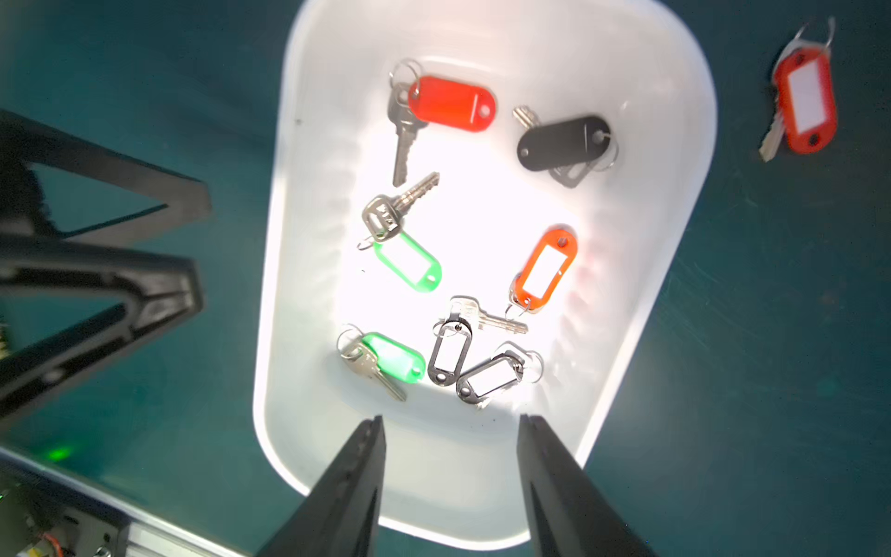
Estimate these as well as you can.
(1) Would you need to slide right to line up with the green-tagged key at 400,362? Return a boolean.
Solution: false
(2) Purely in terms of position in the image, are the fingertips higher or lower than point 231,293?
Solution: lower
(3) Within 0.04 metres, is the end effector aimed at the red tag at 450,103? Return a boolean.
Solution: false
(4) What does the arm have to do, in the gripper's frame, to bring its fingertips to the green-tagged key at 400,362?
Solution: 0.034 metres left, 0.058 metres down and 0.102 metres forward
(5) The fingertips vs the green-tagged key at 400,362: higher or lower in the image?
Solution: lower
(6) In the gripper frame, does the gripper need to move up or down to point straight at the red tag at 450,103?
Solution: up
